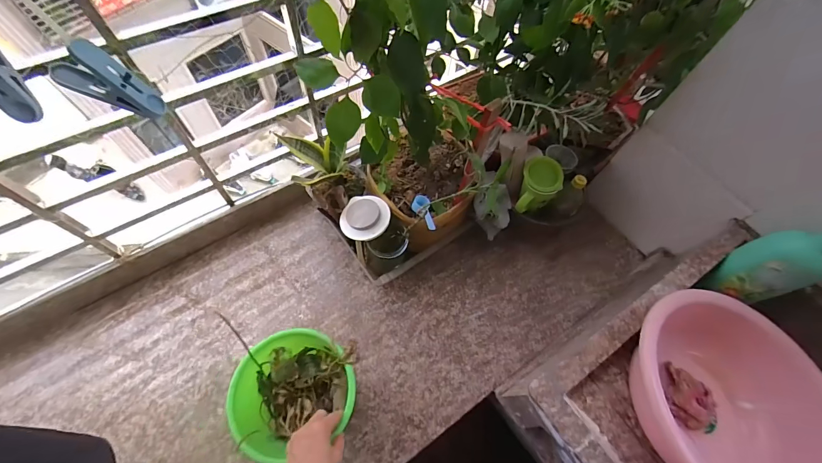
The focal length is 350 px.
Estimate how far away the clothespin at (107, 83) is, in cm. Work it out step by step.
Edge pixels: (66, 46), (167, 111)
Actual span: about 6.9 cm
Span in the image = sqrt((167 - 66)^2 + (111 - 46)^2) = 120 px
Distance = focal length * actual span / span in the image = 350 * 6.9 / 120 = 20.1 cm
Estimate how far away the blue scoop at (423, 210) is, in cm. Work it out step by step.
Edge pixels: (421, 194), (429, 230)
Actual span: about 8.0 cm
Span in the image = sqrt((429 - 421)^2 + (230 - 194)^2) = 37 px
Distance = focal length * actual span / span in the image = 350 * 8.0 / 37 = 75.7 cm
